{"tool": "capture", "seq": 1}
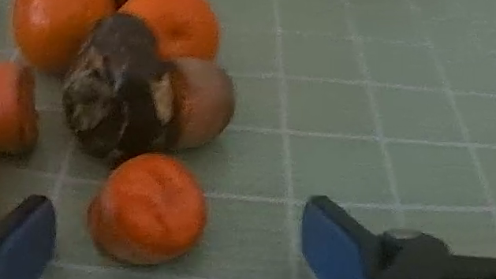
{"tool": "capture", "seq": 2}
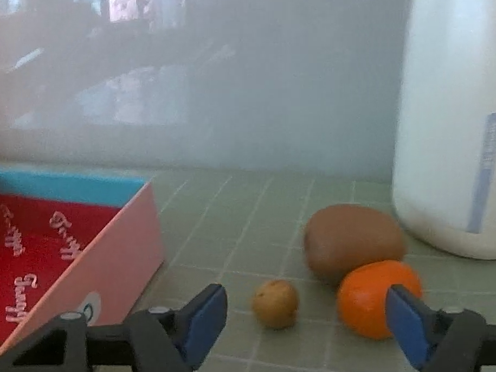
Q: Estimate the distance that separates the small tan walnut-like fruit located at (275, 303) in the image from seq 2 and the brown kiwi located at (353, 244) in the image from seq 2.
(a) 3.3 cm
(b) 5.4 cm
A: b
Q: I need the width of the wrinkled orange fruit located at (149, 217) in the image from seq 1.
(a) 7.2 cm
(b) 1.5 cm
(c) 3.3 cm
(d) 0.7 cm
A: c
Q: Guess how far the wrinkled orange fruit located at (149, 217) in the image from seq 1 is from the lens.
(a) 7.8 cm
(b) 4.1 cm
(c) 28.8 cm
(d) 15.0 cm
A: d
